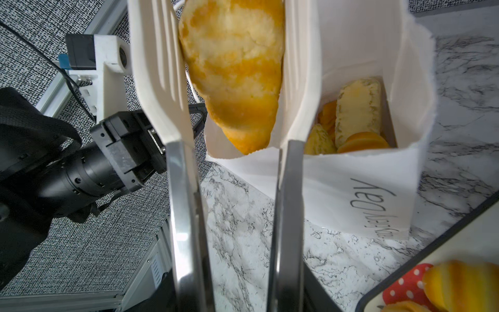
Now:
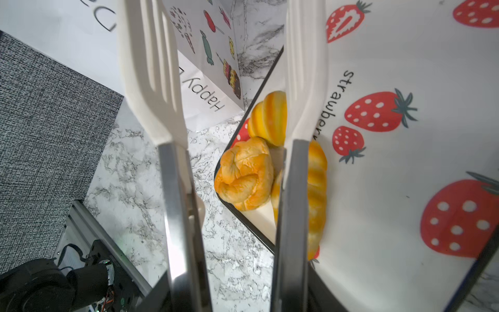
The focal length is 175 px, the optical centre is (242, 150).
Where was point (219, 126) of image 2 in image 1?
[358, 237]
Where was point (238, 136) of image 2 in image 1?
[401, 280]
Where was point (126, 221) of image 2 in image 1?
[219, 277]
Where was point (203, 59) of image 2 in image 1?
hidden
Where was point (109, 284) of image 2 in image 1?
out of view
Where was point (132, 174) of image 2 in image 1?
[231, 228]
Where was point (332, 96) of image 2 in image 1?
out of view
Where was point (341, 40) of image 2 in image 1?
out of view
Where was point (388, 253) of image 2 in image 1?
out of view
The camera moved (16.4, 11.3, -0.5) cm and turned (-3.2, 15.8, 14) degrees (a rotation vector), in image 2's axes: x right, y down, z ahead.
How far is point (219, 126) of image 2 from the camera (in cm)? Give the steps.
Match in image 1: (358, 237)
Lens distortion: small
Corrected for the turn = (358, 237) rotated by (3.2, -15.8, -14) degrees = (310, 194)
Disparity in x = 310 − 219 = 91 px
Pixels from centre = 310 − 242 = 68 px
Depth = (focal length × move right − pixels from centre × move ahead) ÷ disparity = (175 × 16.4 − 68 × (-0.5)) ÷ 91 = (2870 − (-34)) ÷ 91 = 2904 ÷ 91 = 31.9 cm
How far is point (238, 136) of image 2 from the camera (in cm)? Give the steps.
Match in image 1: (401, 280)
Lens distortion: small, but non-square pixels can throw off triangulation
Depth by eye ≈ 27.7 cm
